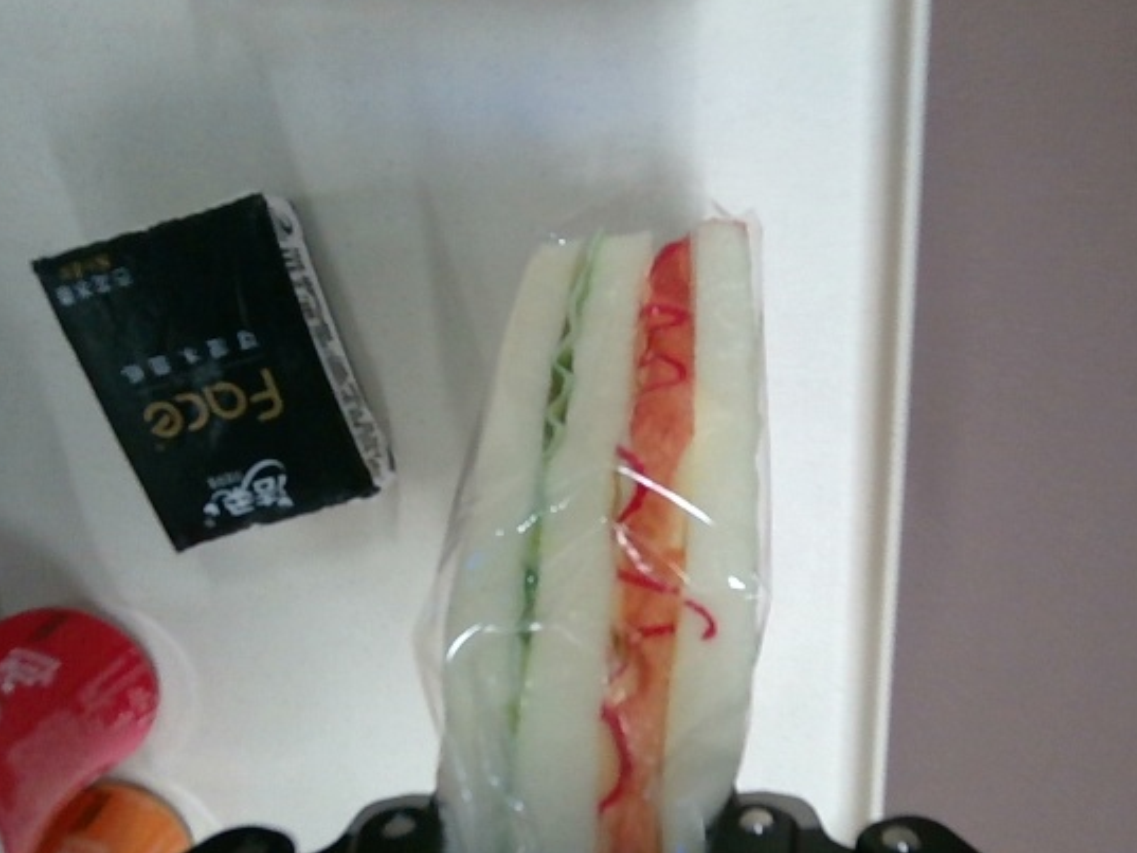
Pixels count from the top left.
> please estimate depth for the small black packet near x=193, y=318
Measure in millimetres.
~179 mm
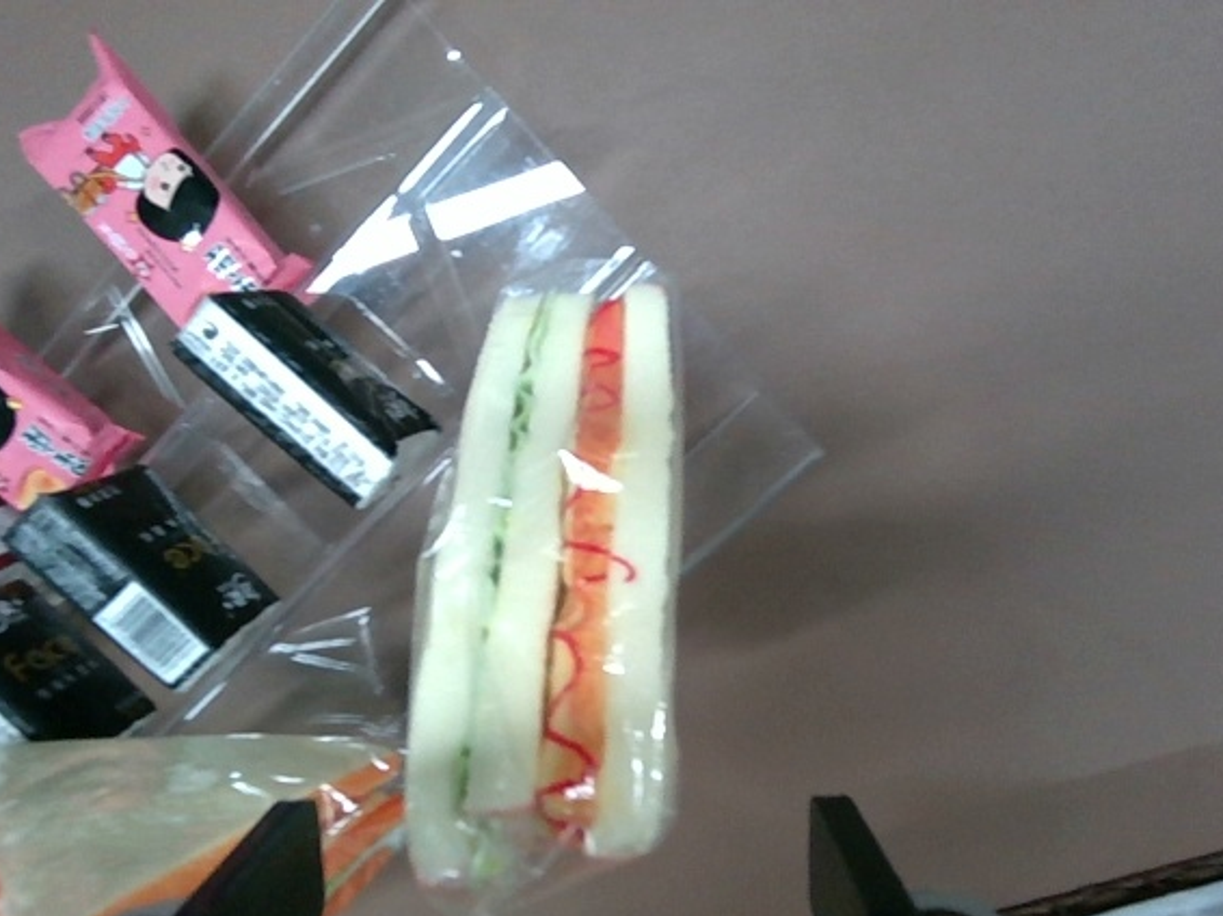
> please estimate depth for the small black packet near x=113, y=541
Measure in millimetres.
~269 mm
